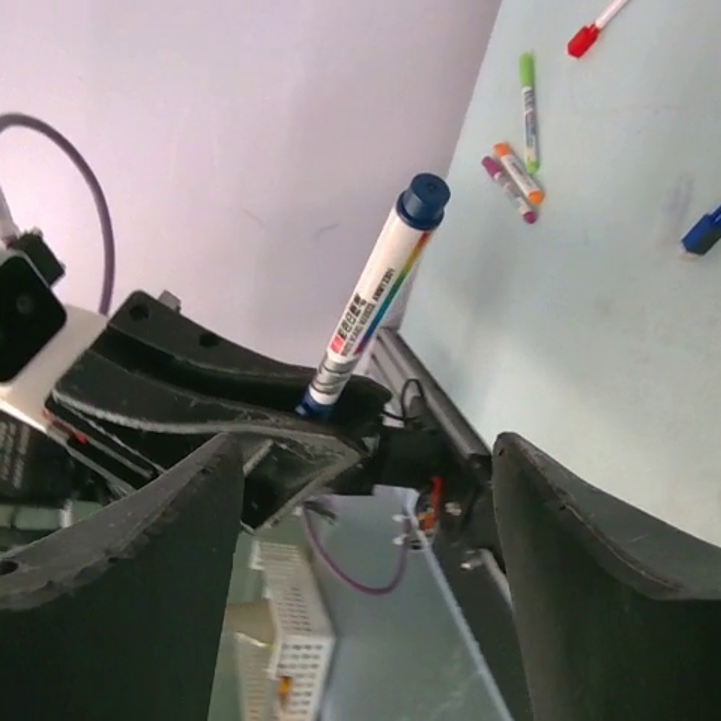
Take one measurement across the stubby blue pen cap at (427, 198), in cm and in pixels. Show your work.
True size ≈ 1.1 cm
Edges: (408, 224), (442, 180)
Apparent size = √((442 − 408)² + (224 − 180)²) = 56 px
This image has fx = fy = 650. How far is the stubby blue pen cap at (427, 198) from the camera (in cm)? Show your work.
Depth = focal length × true size ÷ apparent size = 650 × 1.1 ÷ 56 = 12.8 cm
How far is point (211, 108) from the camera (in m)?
0.792
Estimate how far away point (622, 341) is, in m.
0.451
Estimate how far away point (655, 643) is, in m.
0.060
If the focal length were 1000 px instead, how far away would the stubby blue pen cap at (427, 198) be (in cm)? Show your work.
Depth = focal length × true size ÷ apparent size = 1000 × 1.1 ÷ 56 = 19.6 cm
